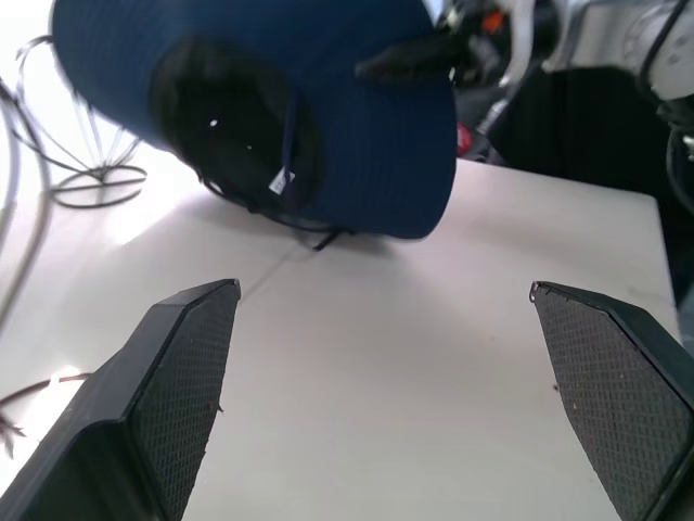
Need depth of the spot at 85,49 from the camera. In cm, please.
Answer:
34.3 centimeters
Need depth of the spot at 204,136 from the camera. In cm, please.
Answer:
36.5 centimeters
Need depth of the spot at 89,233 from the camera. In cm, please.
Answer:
51.4 centimeters
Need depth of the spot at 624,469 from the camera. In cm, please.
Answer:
7.1 centimeters
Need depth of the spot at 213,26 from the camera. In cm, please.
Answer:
29.6 centimeters
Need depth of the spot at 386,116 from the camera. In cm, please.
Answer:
32.4 centimeters
